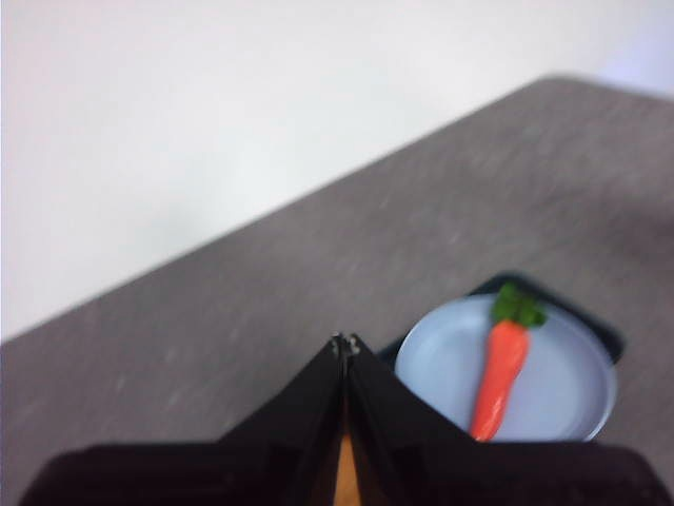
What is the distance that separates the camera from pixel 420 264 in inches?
26.30

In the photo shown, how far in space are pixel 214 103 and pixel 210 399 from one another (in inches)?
16.33

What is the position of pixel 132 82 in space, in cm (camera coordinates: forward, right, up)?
(62.8, -27.8, 22.3)

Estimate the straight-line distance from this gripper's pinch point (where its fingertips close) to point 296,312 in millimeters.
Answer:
511

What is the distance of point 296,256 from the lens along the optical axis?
0.729 meters

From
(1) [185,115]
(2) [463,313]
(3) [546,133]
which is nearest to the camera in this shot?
(2) [463,313]

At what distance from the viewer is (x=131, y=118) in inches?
25.48

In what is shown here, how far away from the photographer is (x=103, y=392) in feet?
1.938

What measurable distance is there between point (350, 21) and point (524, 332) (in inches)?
21.50

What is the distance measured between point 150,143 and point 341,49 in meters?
0.335

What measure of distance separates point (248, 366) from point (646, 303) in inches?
18.54

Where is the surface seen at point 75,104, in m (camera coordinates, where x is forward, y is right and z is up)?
(0.604, -0.339, 0.187)

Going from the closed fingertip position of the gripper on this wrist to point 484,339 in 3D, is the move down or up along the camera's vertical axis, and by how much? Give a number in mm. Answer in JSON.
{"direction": "down", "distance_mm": 71}

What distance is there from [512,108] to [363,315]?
631 mm

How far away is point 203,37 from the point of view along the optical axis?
0.650 metres

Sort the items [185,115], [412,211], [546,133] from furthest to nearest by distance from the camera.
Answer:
[546,133]
[412,211]
[185,115]

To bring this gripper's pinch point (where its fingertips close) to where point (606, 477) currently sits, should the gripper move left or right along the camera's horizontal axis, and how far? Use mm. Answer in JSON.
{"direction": "right", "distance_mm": 28}

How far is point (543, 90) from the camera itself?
1036mm

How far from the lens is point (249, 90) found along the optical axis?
72.0 cm

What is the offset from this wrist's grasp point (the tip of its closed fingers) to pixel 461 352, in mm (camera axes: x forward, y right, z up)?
(403, 131, -84)

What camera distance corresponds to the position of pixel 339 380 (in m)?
0.107

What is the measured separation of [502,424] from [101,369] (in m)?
0.493

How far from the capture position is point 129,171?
67.8cm

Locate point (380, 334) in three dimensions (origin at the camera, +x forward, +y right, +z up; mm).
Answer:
(581, 43, -99)

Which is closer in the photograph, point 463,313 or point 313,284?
point 463,313

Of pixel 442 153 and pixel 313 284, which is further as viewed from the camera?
pixel 442 153

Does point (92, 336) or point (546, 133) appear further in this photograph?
point (546, 133)
